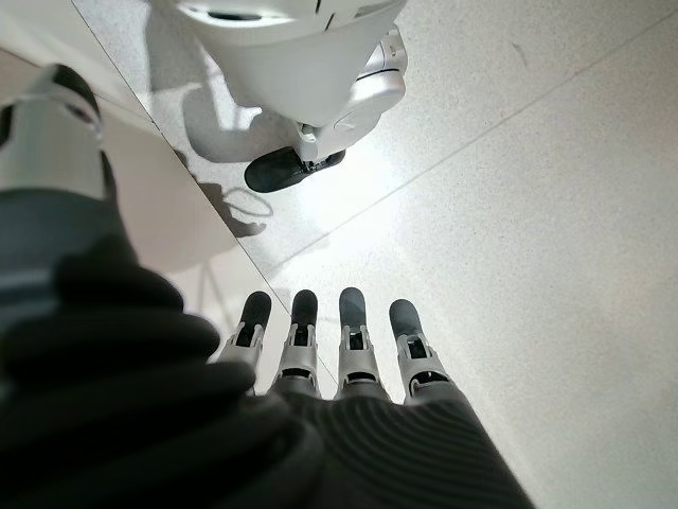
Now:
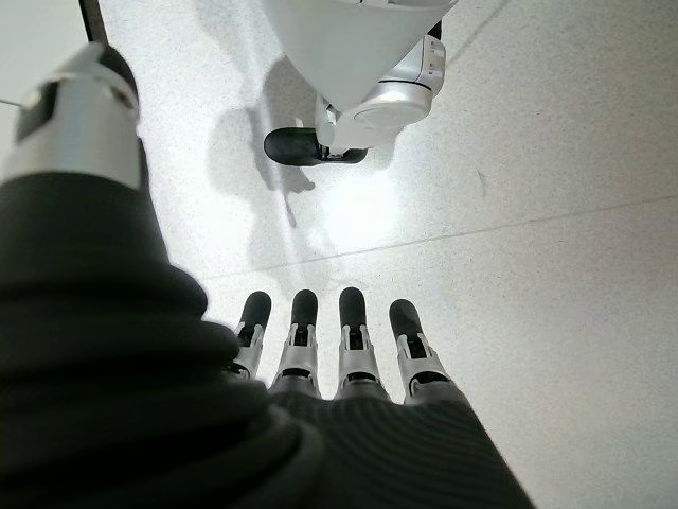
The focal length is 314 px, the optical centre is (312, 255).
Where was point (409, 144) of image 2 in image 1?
[436, 42]
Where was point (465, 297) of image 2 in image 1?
[544, 174]
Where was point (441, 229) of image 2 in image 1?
[497, 115]
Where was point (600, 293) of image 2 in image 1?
[657, 122]
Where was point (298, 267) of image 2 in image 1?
[371, 211]
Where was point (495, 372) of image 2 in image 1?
[598, 238]
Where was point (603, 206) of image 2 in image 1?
[627, 39]
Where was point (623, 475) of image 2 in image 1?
out of view
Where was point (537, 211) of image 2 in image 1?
[576, 63]
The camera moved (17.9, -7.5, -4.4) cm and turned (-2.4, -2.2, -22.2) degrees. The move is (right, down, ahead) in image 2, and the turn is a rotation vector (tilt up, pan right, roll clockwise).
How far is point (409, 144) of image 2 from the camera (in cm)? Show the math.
Same point in image 1: (436, 42)
Lens distortion: small
Without the rotation = (436, 42) rotated by (2.4, 2.2, 22.2) degrees = (531, 87)
Shift in x = 531 − 409 = 122 px
Pixels from centre = 531 − 312 = 219 px
Depth = (focal length × move right − pixels from centre × move ahead) ÷ shift = (314 × 17.9 − 219 × (-4.4)) ÷ 122 = (5620.6 − (-963.6)) ÷ 122 = 6584.2 ÷ 122 = 54.0 cm
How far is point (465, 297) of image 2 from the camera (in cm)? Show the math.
Same point in image 1: (544, 174)
Lens distortion: small
Without the rotation = (544, 174) rotated by (2.4, 2.2, 22.2) degrees = (581, 257)
Shift in x = 581 − 465 = 116 px
Pixels from centre = 581 − 312 = 269 px
Depth = (focal length × move right − pixels from centre × move ahead) ÷ shift = (314 × 17.9 − 269 × (-4.4)) ÷ 116 = (5620.6 − (-1183.6)) ÷ 116 = 6804.2 ÷ 116 = 58.7 cm
